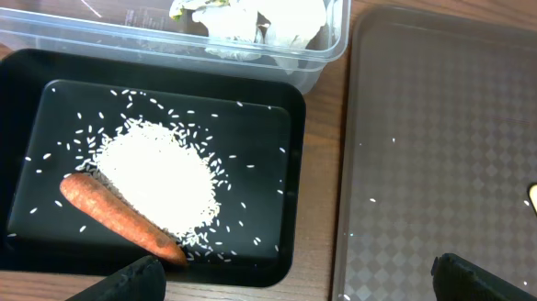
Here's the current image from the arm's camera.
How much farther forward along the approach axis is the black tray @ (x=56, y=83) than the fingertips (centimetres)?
23.0 centimetres.
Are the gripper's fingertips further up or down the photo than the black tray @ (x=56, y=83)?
Down.
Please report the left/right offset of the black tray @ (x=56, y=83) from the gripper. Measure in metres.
Left by 0.240 metres.
